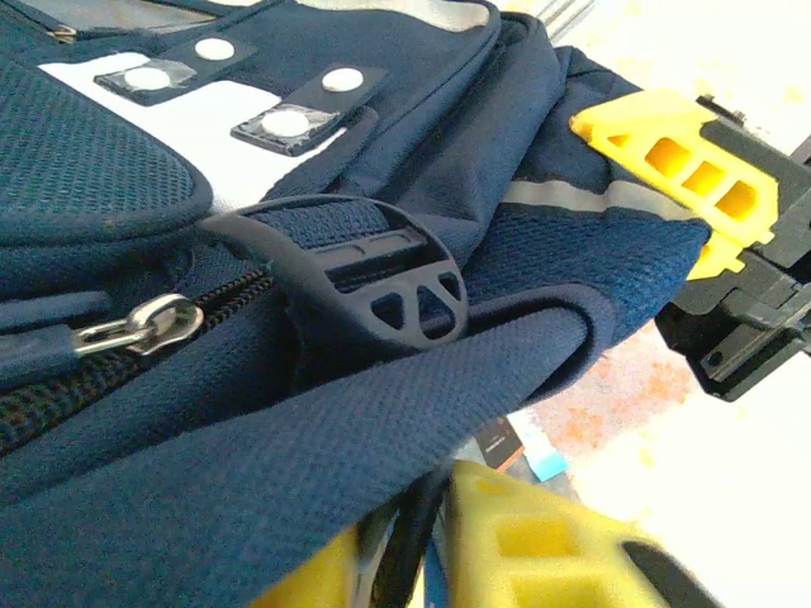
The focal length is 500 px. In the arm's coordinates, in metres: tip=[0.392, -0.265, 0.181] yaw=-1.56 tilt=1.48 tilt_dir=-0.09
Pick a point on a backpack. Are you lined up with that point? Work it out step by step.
Backpack: pixel (426, 281)
Spot straight below the gripper: (405, 489)
Gap right in the picture: about -0.015 m (measured in the arm's xy plane; from this camera angle, the point appears right of the landing spot)
Gap up in the picture: about 0.035 m
Picture right, in the arm's axes = (cos(yaw), sin(yaw)) = (cos(-1.56), sin(-1.56)) = (0.011, -1.000)
Picture up, in the arm's axes = (-sin(yaw), cos(yaw)) = (1.000, 0.011)
Move = gap right * picture right + gap up * picture up = -0.015 * (0.011, -1.000) + 0.035 * (1.000, 0.011) = (0.035, 0.015) m
New position = tip + move = (0.392, -0.265) + (0.035, 0.015) = (0.427, -0.250) m
Length of the move = sqrt(0.035^2 + 0.015^2) = 0.038 m
Lined up (within 0.02 m)? 0.038 >= 0.02, so no
